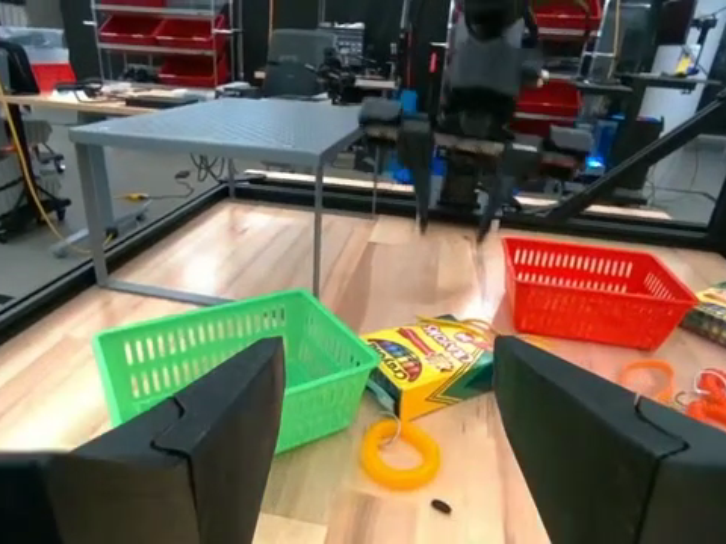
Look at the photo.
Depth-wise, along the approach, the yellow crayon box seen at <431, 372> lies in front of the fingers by 0.20 m.
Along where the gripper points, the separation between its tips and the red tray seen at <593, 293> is 0.29 m.
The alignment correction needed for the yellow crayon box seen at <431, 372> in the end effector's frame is 0.05 m to the right and 0.13 m down.
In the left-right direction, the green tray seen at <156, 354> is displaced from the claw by 0.14 m to the left.
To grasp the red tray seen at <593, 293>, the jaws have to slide right.
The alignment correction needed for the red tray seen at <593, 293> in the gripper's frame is 0.20 m to the right and 0.10 m down.
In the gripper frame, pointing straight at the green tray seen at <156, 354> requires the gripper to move down.
